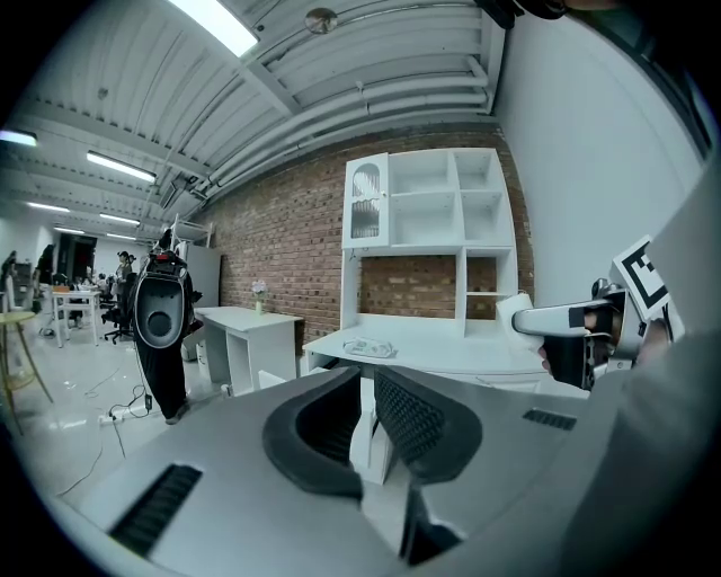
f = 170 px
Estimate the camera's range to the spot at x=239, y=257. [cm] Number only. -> 188.4
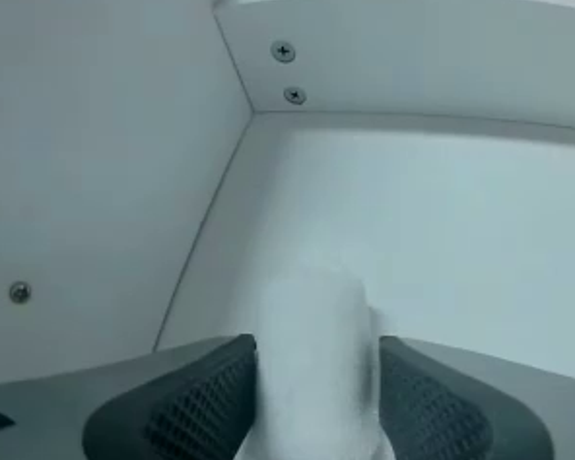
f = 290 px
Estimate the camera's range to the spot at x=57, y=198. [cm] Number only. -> 9.2
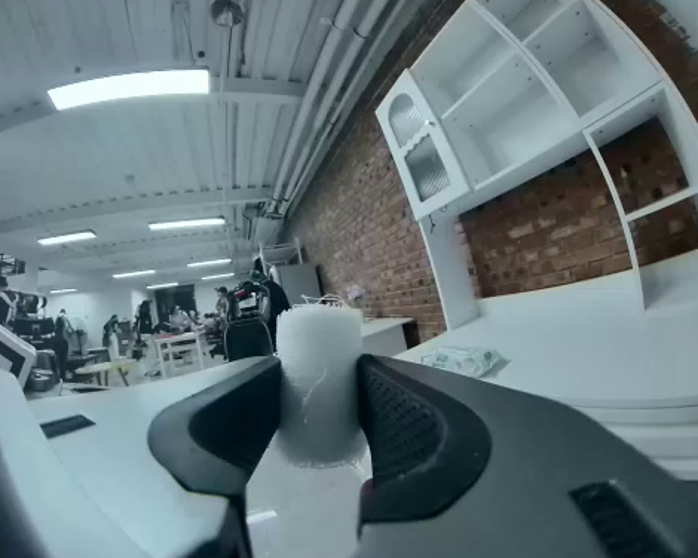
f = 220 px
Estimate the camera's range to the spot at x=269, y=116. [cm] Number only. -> 184.2
